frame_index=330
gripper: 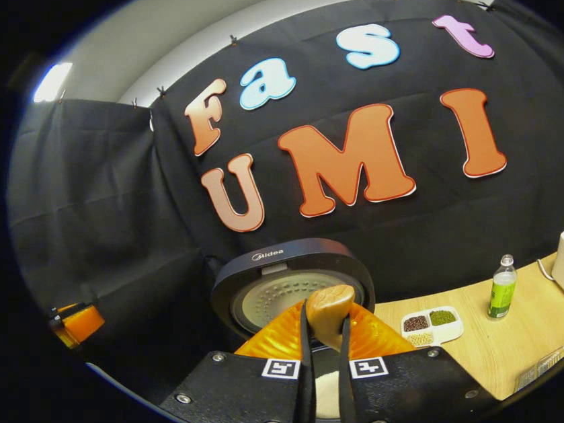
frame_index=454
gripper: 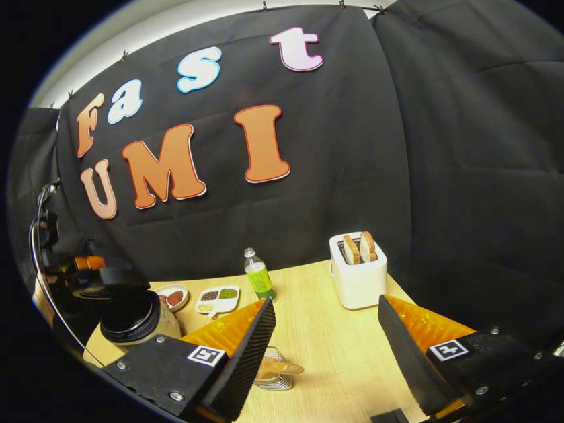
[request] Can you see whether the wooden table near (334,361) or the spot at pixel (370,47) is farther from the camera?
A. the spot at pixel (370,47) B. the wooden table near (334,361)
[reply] A.
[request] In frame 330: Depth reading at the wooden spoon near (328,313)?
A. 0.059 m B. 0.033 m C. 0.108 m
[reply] C.
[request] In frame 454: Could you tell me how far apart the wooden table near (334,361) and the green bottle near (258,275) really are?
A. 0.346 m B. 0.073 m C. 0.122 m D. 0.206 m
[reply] A.
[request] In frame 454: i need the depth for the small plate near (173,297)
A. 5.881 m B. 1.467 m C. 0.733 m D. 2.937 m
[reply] C.
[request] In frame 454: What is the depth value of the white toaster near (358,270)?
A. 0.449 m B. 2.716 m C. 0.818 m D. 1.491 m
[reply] A.
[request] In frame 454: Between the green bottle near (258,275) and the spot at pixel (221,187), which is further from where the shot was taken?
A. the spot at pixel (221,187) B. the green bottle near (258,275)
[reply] A.
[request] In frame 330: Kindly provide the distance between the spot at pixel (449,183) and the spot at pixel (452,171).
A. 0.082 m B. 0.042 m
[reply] B.
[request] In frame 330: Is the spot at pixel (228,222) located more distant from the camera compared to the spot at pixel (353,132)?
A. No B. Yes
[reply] B.
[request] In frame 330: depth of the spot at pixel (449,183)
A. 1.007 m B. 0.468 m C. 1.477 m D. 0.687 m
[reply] B.
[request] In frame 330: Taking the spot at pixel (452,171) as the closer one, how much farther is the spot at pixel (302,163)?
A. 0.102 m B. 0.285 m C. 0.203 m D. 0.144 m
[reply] C.
